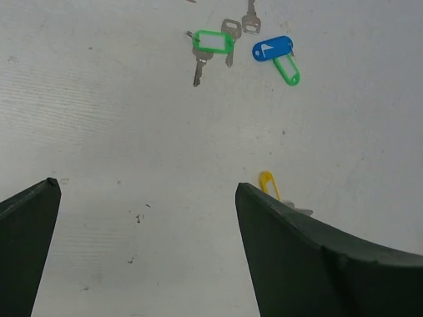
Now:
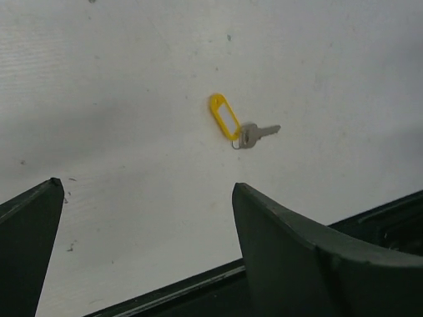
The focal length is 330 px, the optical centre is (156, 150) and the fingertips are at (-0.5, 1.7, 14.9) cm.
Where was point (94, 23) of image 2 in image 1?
[193, 100]
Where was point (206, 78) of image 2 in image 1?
[261, 158]
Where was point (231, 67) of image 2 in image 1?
[281, 154]
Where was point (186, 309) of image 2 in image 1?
out of view
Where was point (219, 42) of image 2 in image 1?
[275, 134]
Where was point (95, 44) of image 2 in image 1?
[190, 114]
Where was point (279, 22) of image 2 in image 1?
[323, 130]
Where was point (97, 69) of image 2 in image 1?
[186, 131]
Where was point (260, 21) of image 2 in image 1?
[309, 126]
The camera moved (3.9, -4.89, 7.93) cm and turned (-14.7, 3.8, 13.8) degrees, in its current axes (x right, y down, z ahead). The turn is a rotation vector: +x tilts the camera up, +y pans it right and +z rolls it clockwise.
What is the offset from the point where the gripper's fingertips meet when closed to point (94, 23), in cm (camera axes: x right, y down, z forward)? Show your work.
Match in image 1: (193, 100)
Lens distortion: small
Corrected for the turn = (193, 100) rotated by (14.7, -3.8, -13.8) degrees = (148, 3)
Disparity in x = 148 − 94 = 54 px
Pixels from centre = 148 − 156 = -8 px
Depth = (focal length × move right − pixels from centre × move ahead) ÷ disparity = (330 × 3.9 − (-8) × 7.93) ÷ 54 = (1287 − (-63.44)) ÷ 54 = 1350.44 ÷ 54 = 25.0 cm
Right of the camera = (x − centre x) × depth ÷ focal length = (94 − 156) × 25.0 ÷ 330 = -4.7 cm
Down from the camera = (y − centre y) × depth ÷ focal length = (23 − 150) × 25.0 ÷ 330 = -9.6 cm
Offset = (right, down, depth) − fingertips = (-4.7, -9.6, 25.0) − (-0.5, 1.7, 14.9) = (-4.2, -11.3, 10.1) cm
If I closed now, would that point be between the fingertips? no
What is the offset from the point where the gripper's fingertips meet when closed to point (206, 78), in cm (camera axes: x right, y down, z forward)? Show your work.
Match in image 1: (261, 158)
Lens distortion: small
Corrected for the turn = (261, 158) rotated by (14.7, -3.8, -13.8) degrees = (229, 50)
Disparity in y = 50 − 78 = -28 px
Pixels from centre = 50 − 150 = -100 px
Depth = (focal length × move down − pixels from centre × move ahead) ÷ disparity = (330 × (-4.89) − (-100) × 7.93) ÷ (-28) = (-1613.7 − (-793)) ÷ (-28) = -820.7 ÷ (-28) = 29.3 cm
Right of the camera = (x − centre x) × depth ÷ focal length = (206 − 156) × 29.3 ÷ 330 = 4.4 cm
Down from the camera = (y − centre y) × depth ÷ focal length = (78 − 150) × 29.3 ÷ 330 = -6.4 cm
Offset = (right, down, depth) − fingertips = (4.4, -6.4, 29.3) − (-0.5, 1.7, 14.9) = (4.9, -8.1, 14.4) cm
If I closed now, would that point be between the fingertips? no
